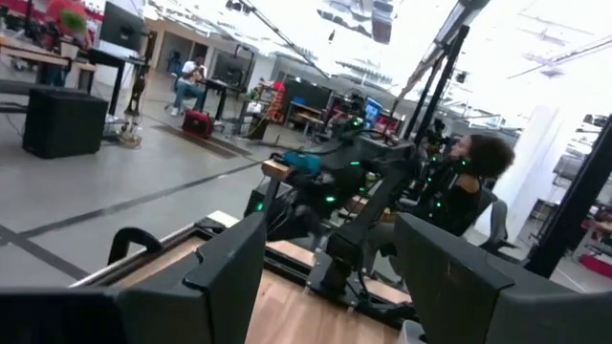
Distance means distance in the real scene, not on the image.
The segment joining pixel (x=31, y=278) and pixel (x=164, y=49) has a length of 493.1 centimeters.
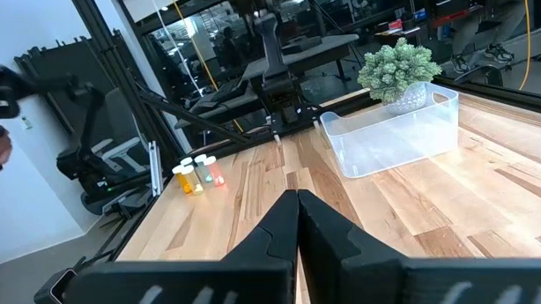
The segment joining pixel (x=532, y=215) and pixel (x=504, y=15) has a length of 314.4 centimeters.
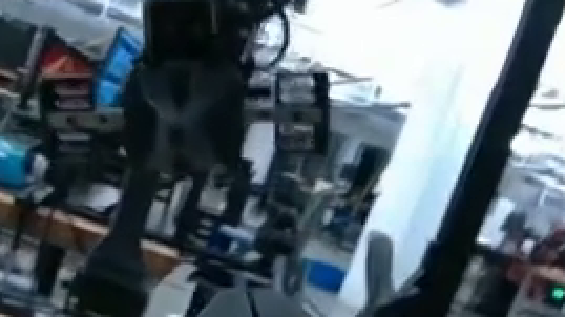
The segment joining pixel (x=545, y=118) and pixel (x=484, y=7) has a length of 95.5 centimeters.
